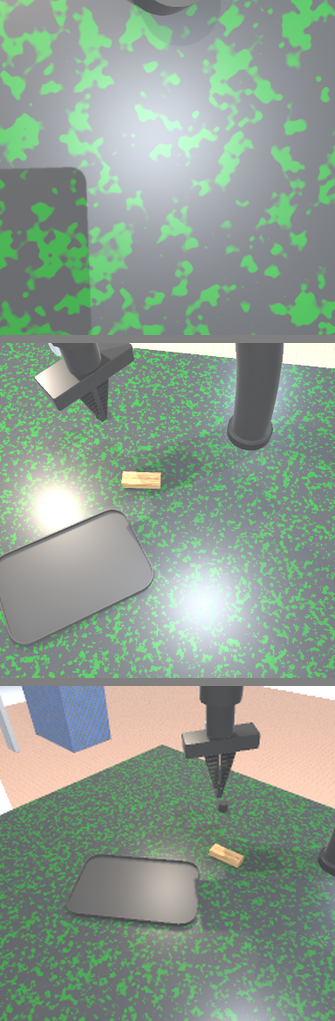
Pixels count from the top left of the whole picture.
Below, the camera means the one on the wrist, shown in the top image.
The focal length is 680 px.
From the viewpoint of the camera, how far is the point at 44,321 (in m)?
0.226

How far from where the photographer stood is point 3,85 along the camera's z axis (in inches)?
8.44

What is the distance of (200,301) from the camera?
0.235m

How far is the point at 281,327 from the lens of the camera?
241 mm

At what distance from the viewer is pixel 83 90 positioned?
219mm

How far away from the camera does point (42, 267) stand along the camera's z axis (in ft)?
0.733

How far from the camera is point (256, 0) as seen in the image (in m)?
0.226

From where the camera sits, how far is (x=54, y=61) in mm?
216
